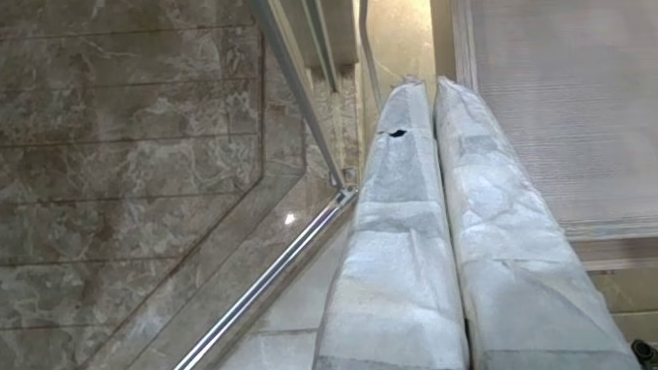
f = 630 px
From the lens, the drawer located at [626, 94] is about 0.56m away.
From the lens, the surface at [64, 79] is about 0.85m away.
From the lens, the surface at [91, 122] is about 0.83m away.
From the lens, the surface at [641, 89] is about 0.56m away.
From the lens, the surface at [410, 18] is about 0.86m away.
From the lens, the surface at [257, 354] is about 0.78m away.
